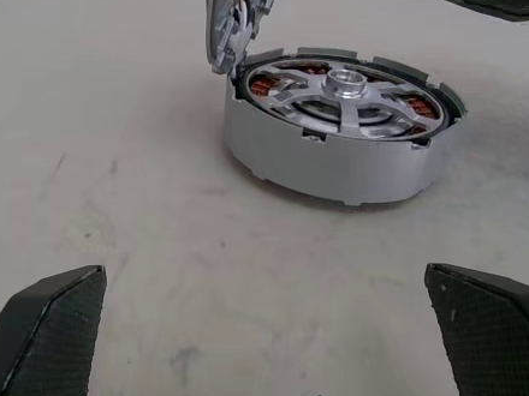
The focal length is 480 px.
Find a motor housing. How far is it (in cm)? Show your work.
Pixel: (310, 157)
Endpoints: (206, 7), (421, 190)
Apparent size = √((421 - 206)² + (190 - 7)²) = 282 px
True size ≈ 10.6 cm
Distance = focal length · true size / apparent size = 480 · 10.6 / 282 = 18.0 cm
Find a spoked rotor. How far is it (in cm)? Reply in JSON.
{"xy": [376, 105], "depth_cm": 18.9}
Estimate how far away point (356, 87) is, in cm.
19.2
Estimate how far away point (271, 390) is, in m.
0.115
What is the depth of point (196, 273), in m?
0.145
